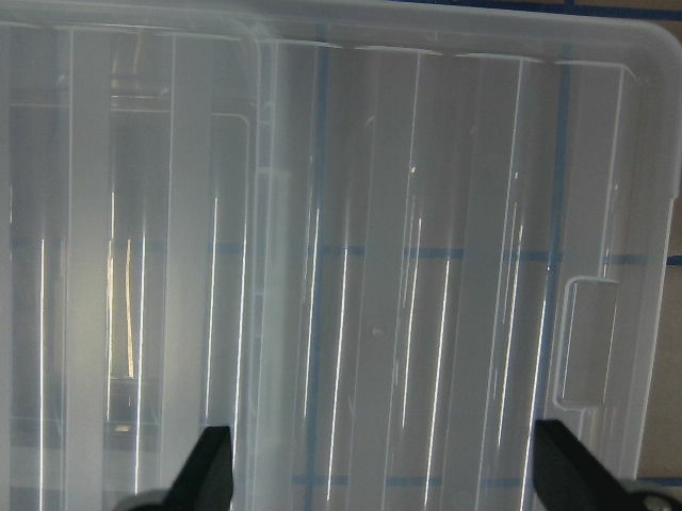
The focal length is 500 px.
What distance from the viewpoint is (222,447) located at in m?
0.14

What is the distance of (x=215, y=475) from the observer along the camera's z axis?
0.422 feet

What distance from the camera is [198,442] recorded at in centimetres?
13.7

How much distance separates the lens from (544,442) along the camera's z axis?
14.3 centimetres

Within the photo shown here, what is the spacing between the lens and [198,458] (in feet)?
0.41

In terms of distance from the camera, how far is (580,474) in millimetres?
119
